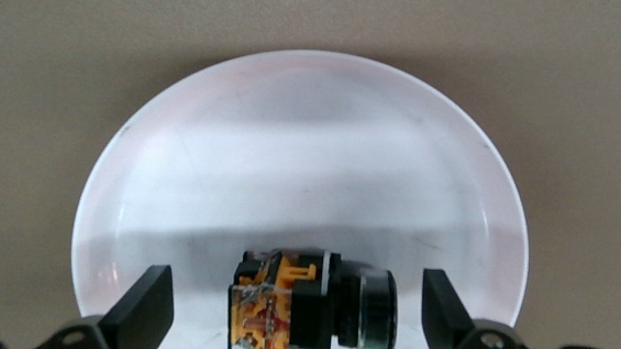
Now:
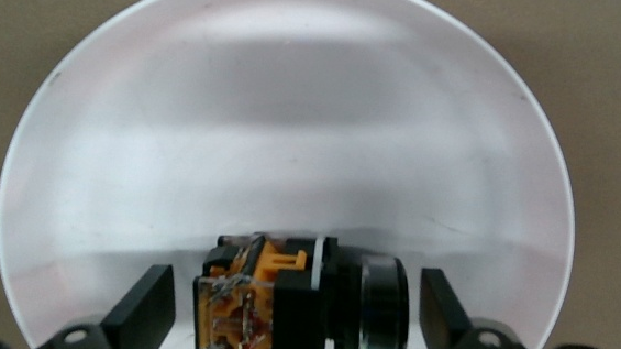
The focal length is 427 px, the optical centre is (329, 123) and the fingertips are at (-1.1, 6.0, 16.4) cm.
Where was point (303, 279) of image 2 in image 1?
[314, 287]
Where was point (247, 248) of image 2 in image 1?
[268, 262]
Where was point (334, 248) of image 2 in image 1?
[338, 262]
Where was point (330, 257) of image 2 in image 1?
[335, 269]
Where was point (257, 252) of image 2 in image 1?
[276, 265]
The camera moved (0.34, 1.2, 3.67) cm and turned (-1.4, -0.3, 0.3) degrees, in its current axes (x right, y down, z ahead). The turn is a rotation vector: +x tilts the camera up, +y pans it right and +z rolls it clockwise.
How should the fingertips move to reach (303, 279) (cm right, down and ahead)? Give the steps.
Same point in image 1: (314, 287)
Lens distortion: small
With the camera's turn undone = (314, 287) rotated by (1.4, 0.3, -0.3) degrees = (317, 275)
Parallax in x = 317 - 303 = 14 px
Pixels from centre = 317 - 329 = -12 px
Depth = (focal length · move right - pixels from centre · move ahead) / parallax = (427 · 0.34 - (-12) · 3.67) / 14 = (145.18 - (-44.04)) / 14 = 189.22 / 14 = 13.5 cm
Right of the camera = (x - centre x) · depth / focal length = (303 - 329) · 13.5 / 427 = -0.8 cm
Down from the camera = (y - centre y) · depth / focal length = (279 - 123) · 13.5 / 427 = 4.9 cm
From the fingertips = (right, down, depth) - fingertips = (-0.8, 4.9, 13.5) - (-1.1, 6.0, 16.4) = (0.3, -1.1, -2.9) cm
Between the fingers? maybe
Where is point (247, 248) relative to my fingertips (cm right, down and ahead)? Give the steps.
Same point in image 1: (268, 262)
Lens distortion: small
With the camera's turn undone = (268, 262) rotated by (1.4, 0.3, -0.3) degrees = (271, 251)
Parallax in x = 271 - 247 = 24 px
Pixels from centre = 271 - 329 = -58 px
Depth = (focal length · move right - pixels from centre · move ahead) / parallax = (427 · 0.34 - (-58) · 3.67) / 24 = (145.18 - (-212.86)) / 24 = 358.04 / 24 = 14.9 cm
Right of the camera = (x - centre x) · depth / focal length = (247 - 329) · 14.9 / 427 = -2.9 cm
Down from the camera = (y - centre y) · depth / focal length = (248 - 123) · 14.9 / 427 = 4.4 cm
From the fingertips = (right, down, depth) - fingertips = (-2.9, 4.4, 14.9) - (-1.1, 6.0, 16.4) = (-1.8, -1.6, -1.5) cm
Between the fingers? no
